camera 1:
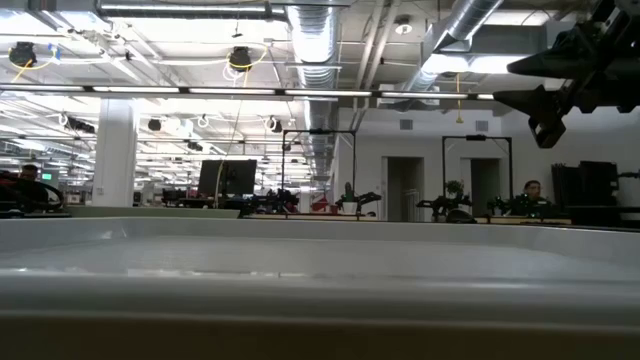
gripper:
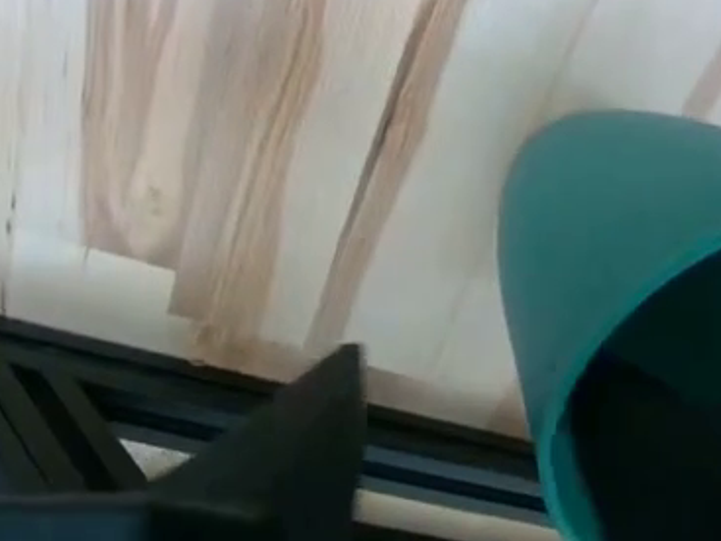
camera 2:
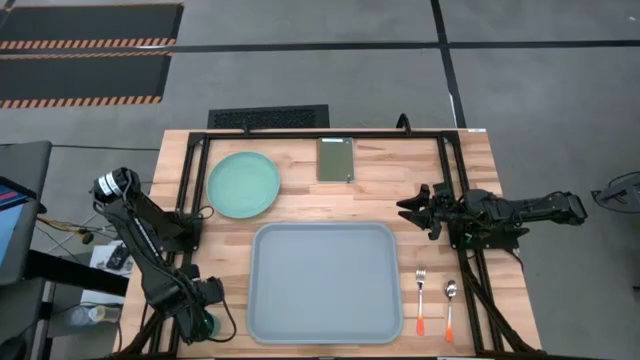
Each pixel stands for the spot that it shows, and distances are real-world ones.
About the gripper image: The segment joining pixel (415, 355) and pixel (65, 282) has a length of 4.4 inches.
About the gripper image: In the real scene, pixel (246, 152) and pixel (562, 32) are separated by 3.6 inches, point to point.
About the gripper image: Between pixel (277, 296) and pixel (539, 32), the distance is 4.2 inches.
